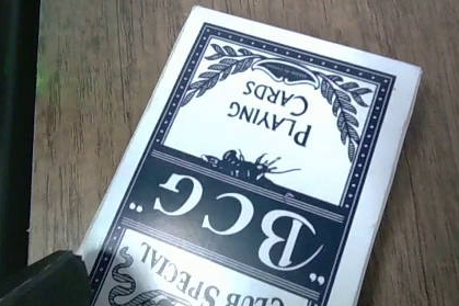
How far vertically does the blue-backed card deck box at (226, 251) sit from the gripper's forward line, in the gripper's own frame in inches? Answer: up: 0.1 inches
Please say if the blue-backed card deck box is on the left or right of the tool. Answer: left
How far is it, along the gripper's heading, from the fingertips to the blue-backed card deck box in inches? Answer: 0.2 inches
